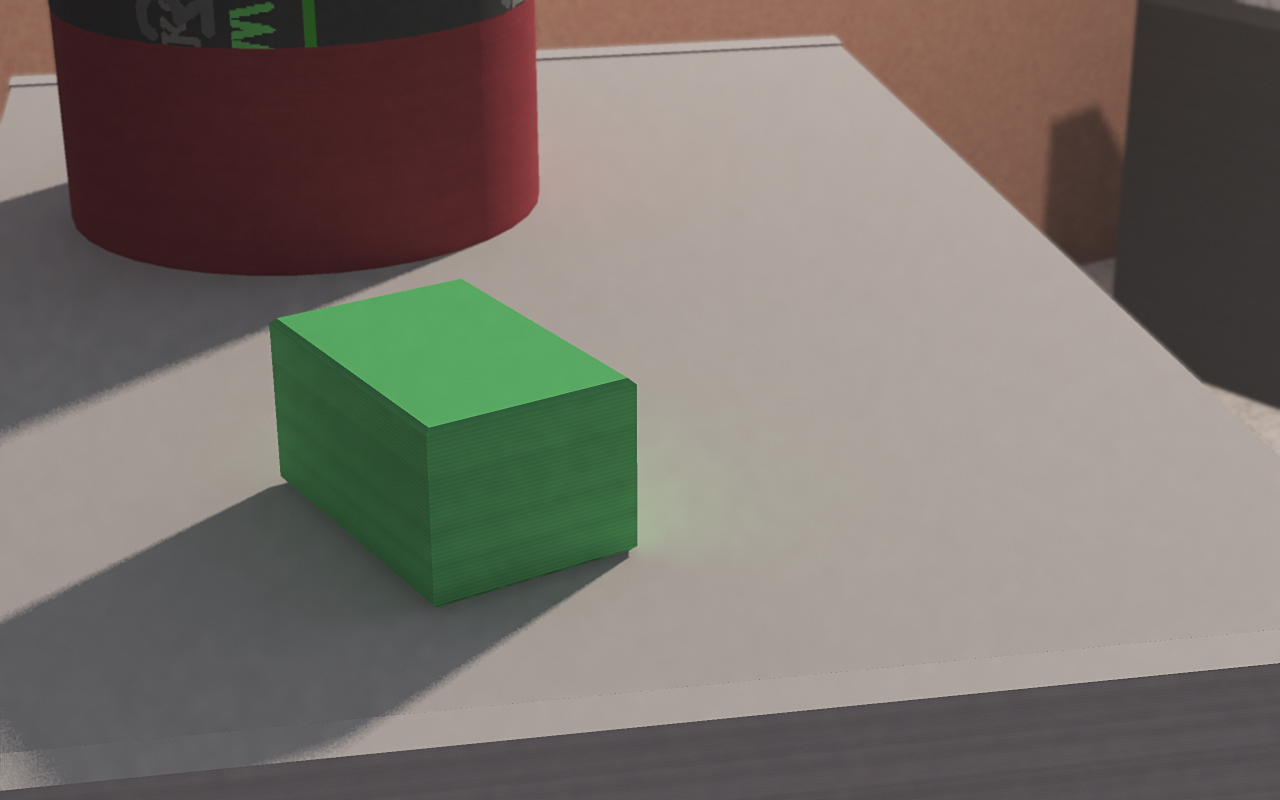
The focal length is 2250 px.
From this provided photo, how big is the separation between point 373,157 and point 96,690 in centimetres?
14.6

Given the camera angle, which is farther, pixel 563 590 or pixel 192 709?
pixel 563 590

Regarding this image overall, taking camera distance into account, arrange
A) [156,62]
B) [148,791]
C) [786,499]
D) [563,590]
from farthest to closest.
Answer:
1. [156,62]
2. [786,499]
3. [563,590]
4. [148,791]

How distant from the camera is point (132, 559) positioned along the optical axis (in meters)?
0.289

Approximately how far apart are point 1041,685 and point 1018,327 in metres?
0.115

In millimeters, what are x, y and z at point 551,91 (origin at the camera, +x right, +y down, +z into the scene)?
(-20, -68, 497)

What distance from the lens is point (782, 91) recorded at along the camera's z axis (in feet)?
1.627

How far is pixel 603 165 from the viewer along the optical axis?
0.446 meters

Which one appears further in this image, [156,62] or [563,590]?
[156,62]

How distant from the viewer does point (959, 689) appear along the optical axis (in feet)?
0.844

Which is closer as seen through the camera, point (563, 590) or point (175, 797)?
point (175, 797)

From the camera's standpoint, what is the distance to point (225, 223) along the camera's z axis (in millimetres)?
385

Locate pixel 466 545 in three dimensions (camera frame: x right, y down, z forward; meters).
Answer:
(-0.021, 0.018, 0.275)

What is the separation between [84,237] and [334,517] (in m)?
0.133

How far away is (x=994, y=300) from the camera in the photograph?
37.5 centimetres

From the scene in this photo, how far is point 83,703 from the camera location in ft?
0.841

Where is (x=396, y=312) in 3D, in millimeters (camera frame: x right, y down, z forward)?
(-33, -12, 303)

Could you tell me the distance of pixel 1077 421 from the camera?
0.329 m

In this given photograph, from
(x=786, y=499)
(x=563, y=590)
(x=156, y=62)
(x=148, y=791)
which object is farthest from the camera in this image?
(x=156, y=62)

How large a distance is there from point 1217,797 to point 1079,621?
0.026 meters

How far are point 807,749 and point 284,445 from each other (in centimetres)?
9.1

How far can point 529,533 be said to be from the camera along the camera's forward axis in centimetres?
28.0

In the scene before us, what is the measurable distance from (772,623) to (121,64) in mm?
172
